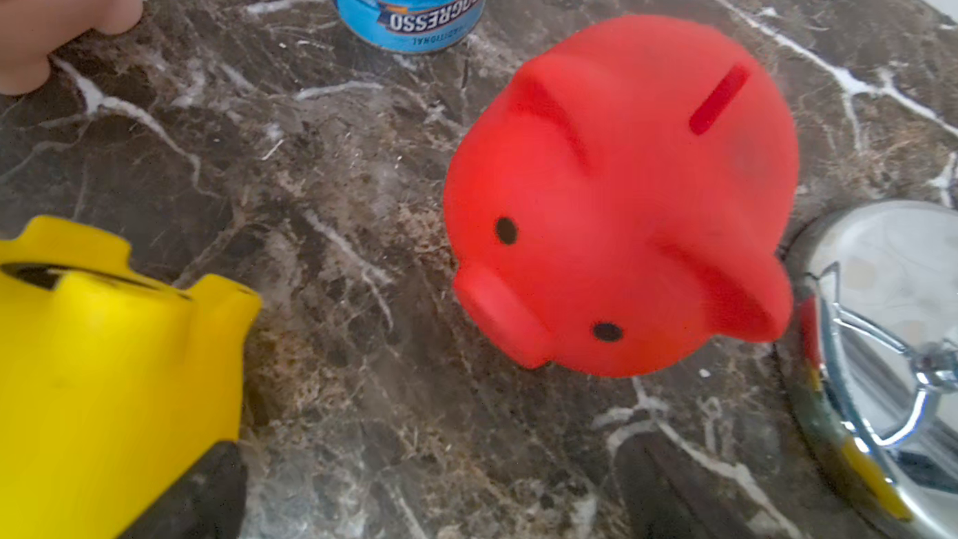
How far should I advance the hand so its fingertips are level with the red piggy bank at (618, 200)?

4.0 cm

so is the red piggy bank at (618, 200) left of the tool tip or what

no

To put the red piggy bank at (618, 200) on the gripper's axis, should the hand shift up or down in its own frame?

up

